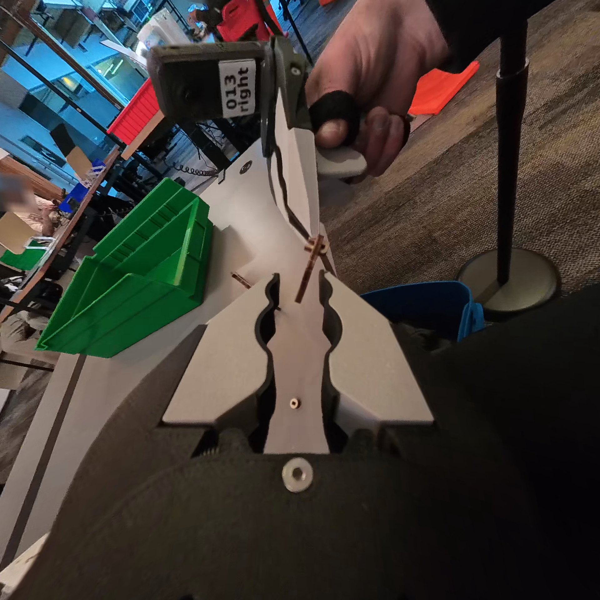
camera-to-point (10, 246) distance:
197.9 cm.
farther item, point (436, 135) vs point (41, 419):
Point (436, 135).
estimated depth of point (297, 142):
14.6 cm.
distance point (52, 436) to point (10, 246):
246.3 cm.
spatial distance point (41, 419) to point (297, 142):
76.1 cm.
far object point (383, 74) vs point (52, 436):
Point (52, 436).
